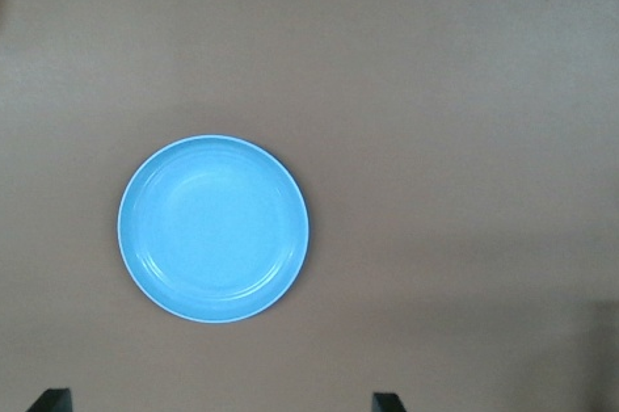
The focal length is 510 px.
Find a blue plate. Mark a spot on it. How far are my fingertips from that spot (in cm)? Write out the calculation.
Where the fingertips would meet: at (226, 404), depth ≈ 16.4 cm
Blue plate: at (211, 218), depth ≈ 54.7 cm
Ahead = object depth - fingertip depth = 54.7 - 16.4 = 38.3 cm
Right of the fingertips ≈ -4.1 cm
Down from the fingertips ≈ -6.1 cm
Total distance = sqrt(ahead^2 + right^2 + down^2) = sqrt(38.3^2 + (-4.1)^2 + (-6.1)^2) = 39.0 cm
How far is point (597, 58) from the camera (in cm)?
51.8
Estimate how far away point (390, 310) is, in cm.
56.6
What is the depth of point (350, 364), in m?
0.58
